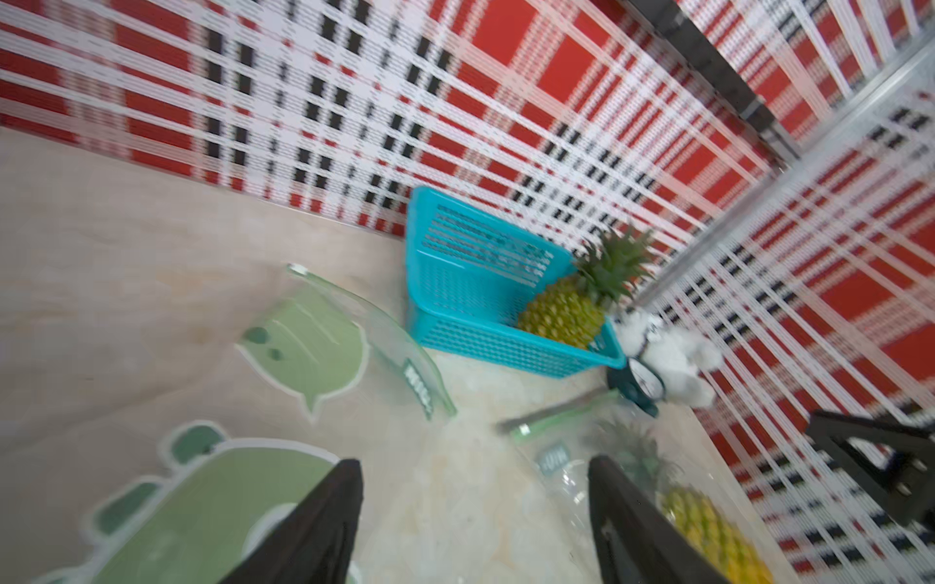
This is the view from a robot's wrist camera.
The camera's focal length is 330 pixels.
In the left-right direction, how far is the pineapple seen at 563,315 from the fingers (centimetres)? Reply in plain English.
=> 13.1cm to the right to line up with the pineapple seen at 563,315.
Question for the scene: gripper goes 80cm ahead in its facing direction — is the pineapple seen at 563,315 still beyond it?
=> No
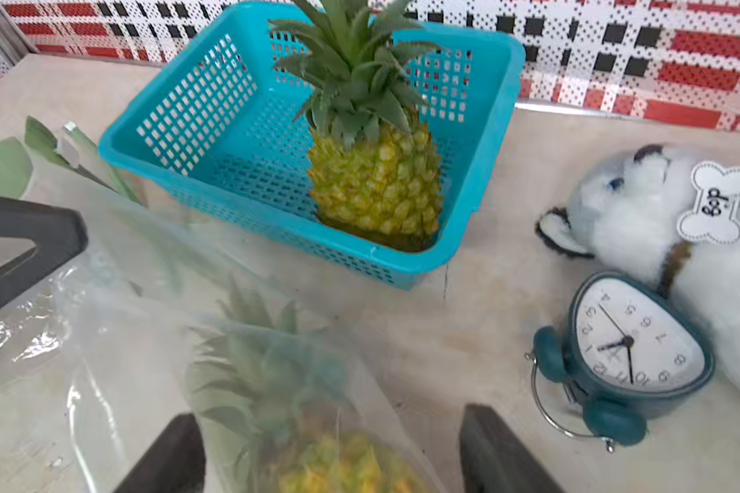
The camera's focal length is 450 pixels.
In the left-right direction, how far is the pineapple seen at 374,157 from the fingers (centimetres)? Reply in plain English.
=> 3.1cm to the right to line up with the pineapple seen at 374,157.
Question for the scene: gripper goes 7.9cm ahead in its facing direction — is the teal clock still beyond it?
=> Yes
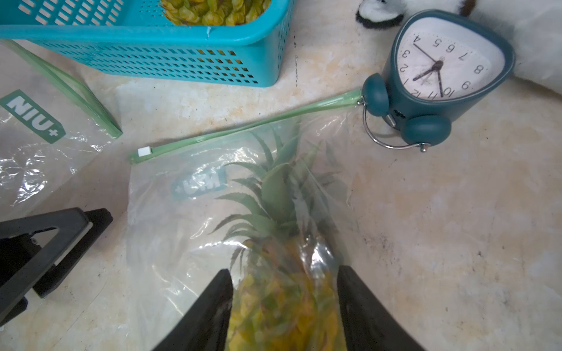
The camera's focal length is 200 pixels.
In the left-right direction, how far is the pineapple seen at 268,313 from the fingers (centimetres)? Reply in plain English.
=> 0.9cm to the left to line up with the pineapple seen at 268,313.
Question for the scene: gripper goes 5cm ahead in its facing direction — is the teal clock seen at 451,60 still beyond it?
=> Yes
